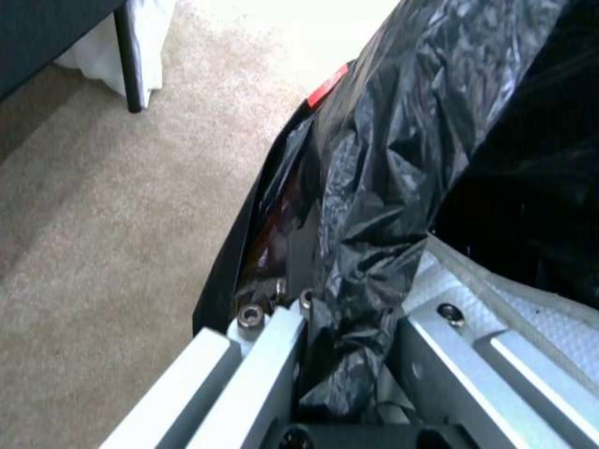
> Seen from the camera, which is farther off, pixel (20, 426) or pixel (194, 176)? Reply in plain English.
It would be pixel (194, 176).
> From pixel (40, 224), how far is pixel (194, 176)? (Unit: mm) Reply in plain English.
Around 248 mm.
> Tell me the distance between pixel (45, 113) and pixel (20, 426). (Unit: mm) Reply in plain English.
Roughly 430 mm.
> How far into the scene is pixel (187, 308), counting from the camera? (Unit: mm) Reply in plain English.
Close to 481 mm.
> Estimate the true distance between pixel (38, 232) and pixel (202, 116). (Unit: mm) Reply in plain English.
They're about 344 mm apart.
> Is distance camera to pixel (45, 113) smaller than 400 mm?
no
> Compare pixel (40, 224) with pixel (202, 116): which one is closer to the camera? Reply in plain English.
Pixel (40, 224) is closest.
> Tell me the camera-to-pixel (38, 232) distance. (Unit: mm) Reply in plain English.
It's 473 mm away.
